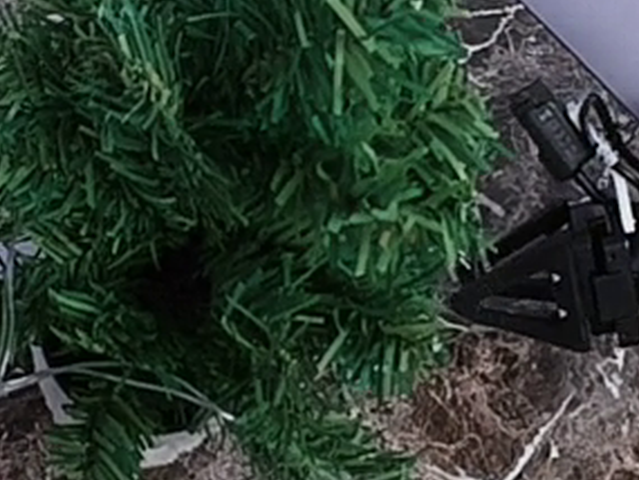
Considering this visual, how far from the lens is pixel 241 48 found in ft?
0.577

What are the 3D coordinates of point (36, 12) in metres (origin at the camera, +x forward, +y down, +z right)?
(0.185, -0.057, -0.074)

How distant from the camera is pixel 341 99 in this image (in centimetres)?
15.9

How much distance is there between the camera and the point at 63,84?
18.6 cm

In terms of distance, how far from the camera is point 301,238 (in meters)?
0.186

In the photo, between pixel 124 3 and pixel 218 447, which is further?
pixel 218 447

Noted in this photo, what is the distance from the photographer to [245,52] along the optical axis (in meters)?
0.176

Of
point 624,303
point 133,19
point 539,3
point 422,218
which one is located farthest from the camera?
point 539,3

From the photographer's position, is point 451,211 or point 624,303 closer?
point 451,211

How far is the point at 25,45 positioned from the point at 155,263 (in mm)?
76

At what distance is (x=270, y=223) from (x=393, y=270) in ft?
0.106

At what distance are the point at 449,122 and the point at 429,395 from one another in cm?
29.7

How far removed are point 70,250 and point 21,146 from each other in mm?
33

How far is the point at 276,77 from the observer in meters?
0.170

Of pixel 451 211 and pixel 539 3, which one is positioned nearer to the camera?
pixel 451 211

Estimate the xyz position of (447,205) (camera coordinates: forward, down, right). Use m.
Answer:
(0.187, -0.008, 0.031)

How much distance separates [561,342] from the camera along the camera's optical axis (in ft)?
1.393

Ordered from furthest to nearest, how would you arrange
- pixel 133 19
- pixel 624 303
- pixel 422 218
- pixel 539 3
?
pixel 539 3 > pixel 624 303 > pixel 422 218 > pixel 133 19

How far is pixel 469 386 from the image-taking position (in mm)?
462

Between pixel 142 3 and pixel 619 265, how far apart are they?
29.3 cm

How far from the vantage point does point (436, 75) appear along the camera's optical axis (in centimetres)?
17.1

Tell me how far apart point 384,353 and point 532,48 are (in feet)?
1.870

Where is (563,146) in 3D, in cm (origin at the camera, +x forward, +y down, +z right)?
(39.0, -4.8, 12.9)
